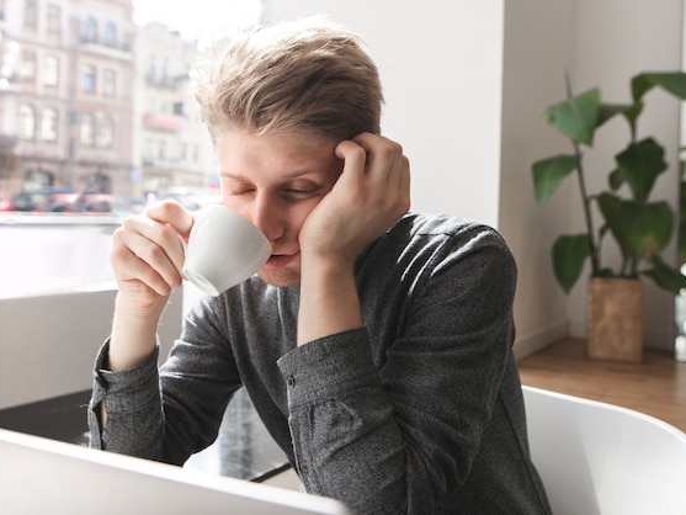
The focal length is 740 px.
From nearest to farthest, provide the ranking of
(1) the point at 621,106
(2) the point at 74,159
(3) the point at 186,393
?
(3) the point at 186,393
(2) the point at 74,159
(1) the point at 621,106

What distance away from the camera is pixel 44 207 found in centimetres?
167

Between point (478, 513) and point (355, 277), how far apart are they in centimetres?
33

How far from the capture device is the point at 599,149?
8.83 ft

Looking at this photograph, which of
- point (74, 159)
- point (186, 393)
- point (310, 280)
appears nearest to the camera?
point (310, 280)

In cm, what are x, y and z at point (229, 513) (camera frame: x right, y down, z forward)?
(-7, 15, 44)

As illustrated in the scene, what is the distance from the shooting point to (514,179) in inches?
91.2

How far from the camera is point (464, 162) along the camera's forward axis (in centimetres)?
227

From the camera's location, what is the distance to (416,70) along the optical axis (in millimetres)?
2320

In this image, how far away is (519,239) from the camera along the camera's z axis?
2383 millimetres

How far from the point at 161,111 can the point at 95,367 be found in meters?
1.29

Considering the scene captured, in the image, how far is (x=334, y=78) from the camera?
36.1 inches

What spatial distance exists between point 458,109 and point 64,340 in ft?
4.99

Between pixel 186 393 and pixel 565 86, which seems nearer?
pixel 186 393

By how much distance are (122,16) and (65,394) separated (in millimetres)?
1210

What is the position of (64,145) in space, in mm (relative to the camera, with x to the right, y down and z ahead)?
(-664, -266, 1758)

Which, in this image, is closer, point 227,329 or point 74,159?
point 227,329

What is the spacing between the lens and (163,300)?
94 centimetres

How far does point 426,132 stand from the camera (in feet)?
7.61

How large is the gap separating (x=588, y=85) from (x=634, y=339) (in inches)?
37.4

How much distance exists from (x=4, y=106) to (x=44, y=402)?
0.83 m

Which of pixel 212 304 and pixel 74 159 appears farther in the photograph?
pixel 74 159

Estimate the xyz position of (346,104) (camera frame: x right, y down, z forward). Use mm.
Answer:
(5, -190, 917)
